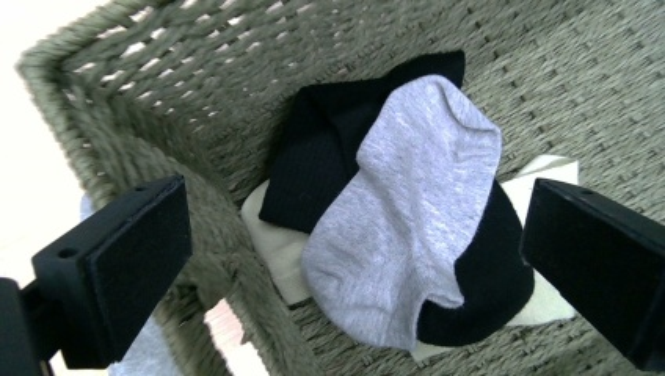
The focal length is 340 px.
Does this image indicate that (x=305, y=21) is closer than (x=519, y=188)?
Yes

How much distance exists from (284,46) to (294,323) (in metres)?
0.15

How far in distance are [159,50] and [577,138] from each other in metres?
0.22

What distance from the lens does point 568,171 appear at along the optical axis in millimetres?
184

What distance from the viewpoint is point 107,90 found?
0.12 m

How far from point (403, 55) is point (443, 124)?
2.04 inches

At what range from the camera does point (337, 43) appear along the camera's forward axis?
181 mm

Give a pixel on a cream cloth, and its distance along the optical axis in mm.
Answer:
(270,242), 190 mm

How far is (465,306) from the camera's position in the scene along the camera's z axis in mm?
167

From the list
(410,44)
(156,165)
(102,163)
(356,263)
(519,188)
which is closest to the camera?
(102,163)

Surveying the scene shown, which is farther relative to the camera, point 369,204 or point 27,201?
point 27,201

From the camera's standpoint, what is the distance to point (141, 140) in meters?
0.13

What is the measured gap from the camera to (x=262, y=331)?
143 mm

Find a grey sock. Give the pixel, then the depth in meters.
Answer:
(416, 212), 0.161 meters

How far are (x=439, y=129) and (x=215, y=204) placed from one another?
0.13 meters

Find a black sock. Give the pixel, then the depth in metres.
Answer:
[330,168], 0.179 metres

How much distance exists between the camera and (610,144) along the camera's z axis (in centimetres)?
20.0

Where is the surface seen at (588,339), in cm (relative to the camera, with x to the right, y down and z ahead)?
(14.7, 8.7, 19.4)

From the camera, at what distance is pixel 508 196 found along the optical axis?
186mm

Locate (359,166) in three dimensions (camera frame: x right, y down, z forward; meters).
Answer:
(0.014, -0.011, 0.174)
